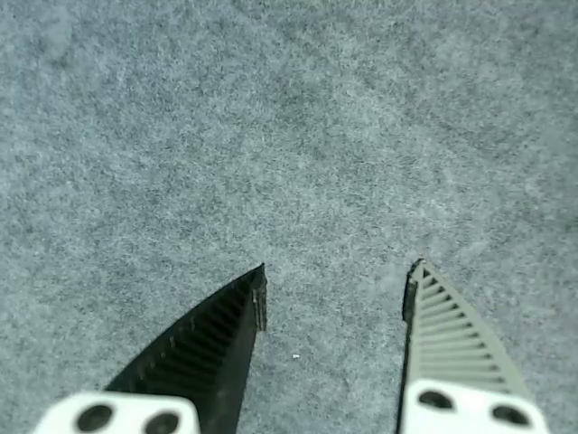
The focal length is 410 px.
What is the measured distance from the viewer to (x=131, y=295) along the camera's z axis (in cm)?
18.8

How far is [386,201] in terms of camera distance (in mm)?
173

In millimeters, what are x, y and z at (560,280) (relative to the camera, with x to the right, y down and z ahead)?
(116, 27, 175)

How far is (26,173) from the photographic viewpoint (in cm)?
18.1

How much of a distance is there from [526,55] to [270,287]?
0.140 m

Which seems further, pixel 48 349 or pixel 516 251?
pixel 48 349

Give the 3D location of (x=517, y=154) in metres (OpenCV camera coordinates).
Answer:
(0.093, -0.025, 0.166)

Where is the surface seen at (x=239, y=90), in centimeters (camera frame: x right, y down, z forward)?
(-2.0, -5.2, 16.8)

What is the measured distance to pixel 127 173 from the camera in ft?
0.581

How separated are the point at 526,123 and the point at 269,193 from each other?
108mm

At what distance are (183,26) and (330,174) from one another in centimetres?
8.4

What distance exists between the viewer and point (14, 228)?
0.185 meters

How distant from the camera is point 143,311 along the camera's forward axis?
189 millimetres

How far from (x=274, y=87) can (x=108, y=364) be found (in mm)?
150

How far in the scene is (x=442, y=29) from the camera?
0.522ft

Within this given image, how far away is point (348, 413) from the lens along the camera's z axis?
19.1cm

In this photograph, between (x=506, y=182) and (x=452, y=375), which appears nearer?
(x=452, y=375)

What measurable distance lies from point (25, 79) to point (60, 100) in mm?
17

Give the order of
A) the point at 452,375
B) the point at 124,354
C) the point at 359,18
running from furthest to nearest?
the point at 124,354 → the point at 359,18 → the point at 452,375

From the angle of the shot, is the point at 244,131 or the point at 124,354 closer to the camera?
the point at 244,131

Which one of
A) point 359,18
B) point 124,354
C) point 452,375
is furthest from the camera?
point 124,354

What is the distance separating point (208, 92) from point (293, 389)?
0.138 meters

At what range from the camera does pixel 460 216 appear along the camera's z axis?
0.172 meters
